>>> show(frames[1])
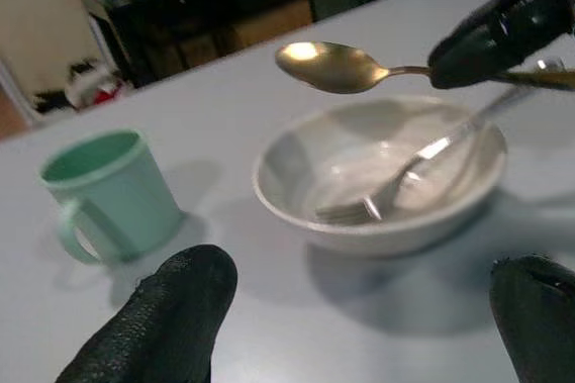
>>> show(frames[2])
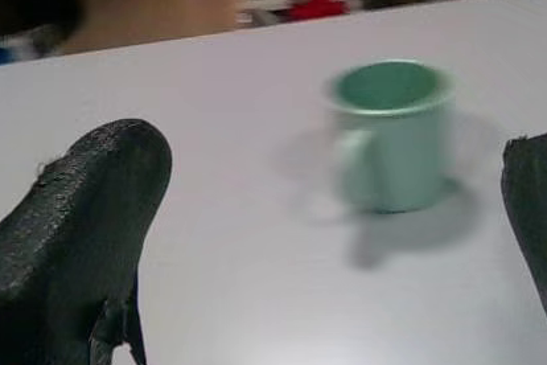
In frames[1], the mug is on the left.
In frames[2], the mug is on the right.
